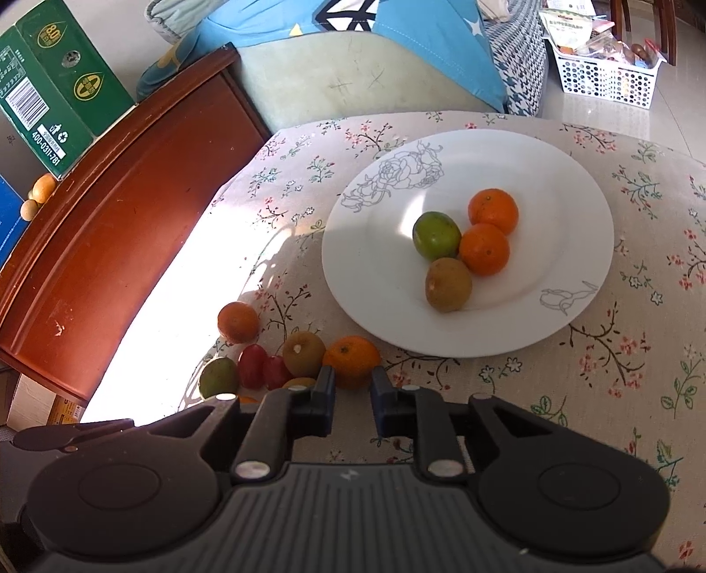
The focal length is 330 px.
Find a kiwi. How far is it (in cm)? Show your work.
Pixel: (449, 283)
Edge pixels: (448, 258), (448, 311)
Size in pixels = 311 - 258 = 53 px
True size ≈ 2.9 cm
Depth = focal length × true size / size in pixels = 330 × 2.9 / 53 = 18.1 cm
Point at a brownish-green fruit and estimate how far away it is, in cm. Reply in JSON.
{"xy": [219, 374], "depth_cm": 20.9}
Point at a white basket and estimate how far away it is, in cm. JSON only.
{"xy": [584, 72], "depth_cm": 66.0}
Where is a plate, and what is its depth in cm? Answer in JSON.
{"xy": [557, 267], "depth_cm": 16.4}
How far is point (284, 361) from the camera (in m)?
0.19
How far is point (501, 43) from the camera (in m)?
0.35
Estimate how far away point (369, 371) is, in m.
0.17
